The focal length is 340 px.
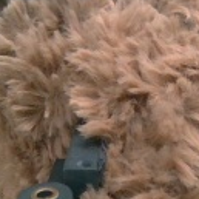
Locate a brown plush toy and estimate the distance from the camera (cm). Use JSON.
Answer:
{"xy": [142, 82], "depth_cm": 8.9}

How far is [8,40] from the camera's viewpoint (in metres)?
0.114

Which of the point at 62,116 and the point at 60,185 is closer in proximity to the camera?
the point at 60,185

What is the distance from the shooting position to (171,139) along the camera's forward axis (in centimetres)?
8.2

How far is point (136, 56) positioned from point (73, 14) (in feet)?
0.100

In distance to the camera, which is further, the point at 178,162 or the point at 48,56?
the point at 48,56

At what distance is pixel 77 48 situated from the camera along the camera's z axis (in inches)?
3.88

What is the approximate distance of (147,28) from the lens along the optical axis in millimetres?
99

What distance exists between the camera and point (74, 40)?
0.100 meters

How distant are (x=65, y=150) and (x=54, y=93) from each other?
0.017 meters

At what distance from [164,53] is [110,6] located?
0.029 m

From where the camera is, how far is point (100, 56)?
9.4cm

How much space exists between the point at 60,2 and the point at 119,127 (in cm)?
5.5

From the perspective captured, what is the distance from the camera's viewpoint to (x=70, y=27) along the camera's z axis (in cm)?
10.8

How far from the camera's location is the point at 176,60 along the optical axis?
0.298 feet

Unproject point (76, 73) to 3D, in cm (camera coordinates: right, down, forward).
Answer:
(-0.6, -0.7, 9.4)

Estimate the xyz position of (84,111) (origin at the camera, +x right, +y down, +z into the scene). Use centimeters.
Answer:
(-0.4, 0.3, 8.8)
